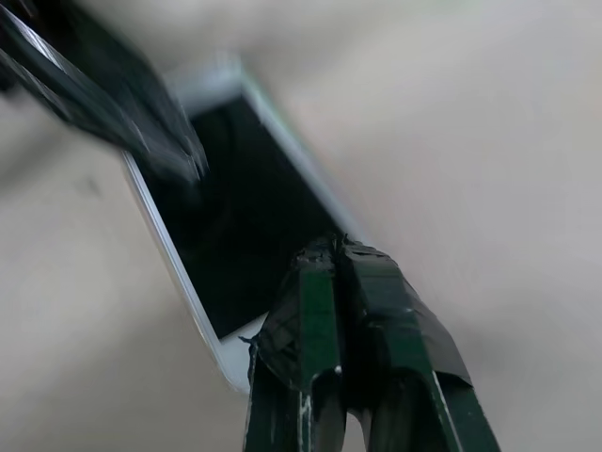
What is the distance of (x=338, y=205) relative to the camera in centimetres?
12.9

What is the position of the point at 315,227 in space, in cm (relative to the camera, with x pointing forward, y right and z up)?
(12.6, 0.7, 0.0)

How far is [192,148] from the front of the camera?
120mm

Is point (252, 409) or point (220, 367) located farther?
point (220, 367)

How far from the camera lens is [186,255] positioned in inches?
4.87

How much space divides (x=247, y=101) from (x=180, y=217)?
55 millimetres

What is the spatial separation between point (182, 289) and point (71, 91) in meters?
0.06

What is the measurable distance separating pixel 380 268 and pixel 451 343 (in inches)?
0.72

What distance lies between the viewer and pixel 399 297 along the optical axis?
0.07 m

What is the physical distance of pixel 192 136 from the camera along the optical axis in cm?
12.3

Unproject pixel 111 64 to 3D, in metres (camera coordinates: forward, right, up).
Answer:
(0.104, -0.052, 0.046)

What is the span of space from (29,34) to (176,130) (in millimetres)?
42

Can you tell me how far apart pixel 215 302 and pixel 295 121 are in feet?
0.24

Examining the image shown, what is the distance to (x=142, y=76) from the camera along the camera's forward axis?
112mm

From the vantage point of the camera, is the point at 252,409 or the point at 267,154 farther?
the point at 267,154

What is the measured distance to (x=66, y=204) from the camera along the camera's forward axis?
5.13 inches

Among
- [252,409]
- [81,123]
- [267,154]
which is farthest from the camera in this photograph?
[267,154]

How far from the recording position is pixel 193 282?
121mm

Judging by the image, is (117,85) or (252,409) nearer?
(252,409)

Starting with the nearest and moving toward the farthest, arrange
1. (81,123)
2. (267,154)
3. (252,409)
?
(252,409) < (81,123) < (267,154)

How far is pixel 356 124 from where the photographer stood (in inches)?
5.61

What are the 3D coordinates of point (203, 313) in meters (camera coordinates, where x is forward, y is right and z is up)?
(0.117, -0.029, -0.027)
